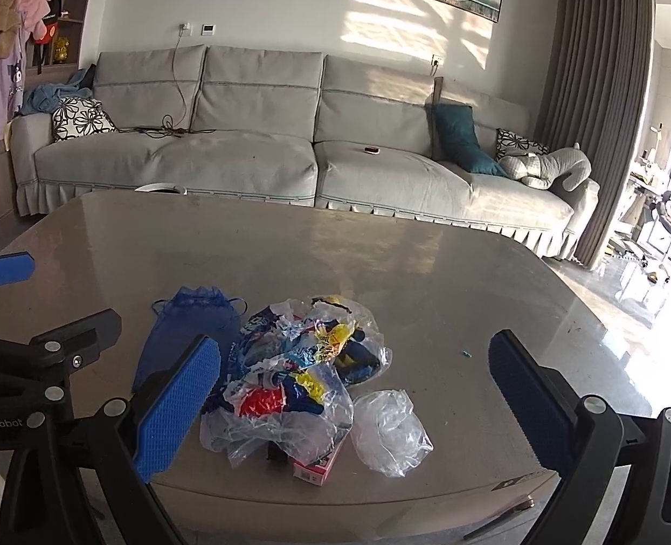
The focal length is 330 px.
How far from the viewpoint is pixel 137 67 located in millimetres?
1473

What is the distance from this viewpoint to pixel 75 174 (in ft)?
3.722

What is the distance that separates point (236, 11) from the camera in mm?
1584

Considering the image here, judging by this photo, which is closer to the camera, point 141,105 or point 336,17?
point 141,105

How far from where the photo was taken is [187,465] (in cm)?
24.7

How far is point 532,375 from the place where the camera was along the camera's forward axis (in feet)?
0.275

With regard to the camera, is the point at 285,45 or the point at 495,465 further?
the point at 285,45

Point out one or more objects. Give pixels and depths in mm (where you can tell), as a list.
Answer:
- small pink box (314, 471): 245 mm
- grey sofa (247, 151): 1323 mm
- tiny blue scrap (466, 354): 431 mm
- beige table (435, 269): 631 mm
- blue mesh drawstring bag (182, 323)
- clear crumpled plastic bag (389, 431)

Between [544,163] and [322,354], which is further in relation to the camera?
[544,163]

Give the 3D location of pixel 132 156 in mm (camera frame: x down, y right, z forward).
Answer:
(-482, -896, 1186)

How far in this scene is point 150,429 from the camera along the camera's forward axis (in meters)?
0.069

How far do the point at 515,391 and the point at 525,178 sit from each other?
6.382 ft

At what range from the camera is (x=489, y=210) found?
149.9cm

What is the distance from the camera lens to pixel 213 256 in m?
0.554

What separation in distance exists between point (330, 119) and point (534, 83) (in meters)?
1.760

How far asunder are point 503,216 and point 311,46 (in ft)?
5.203

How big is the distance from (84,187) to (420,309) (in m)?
1.528

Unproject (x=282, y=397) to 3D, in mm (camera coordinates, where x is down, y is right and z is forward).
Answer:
(100, -43, 251)
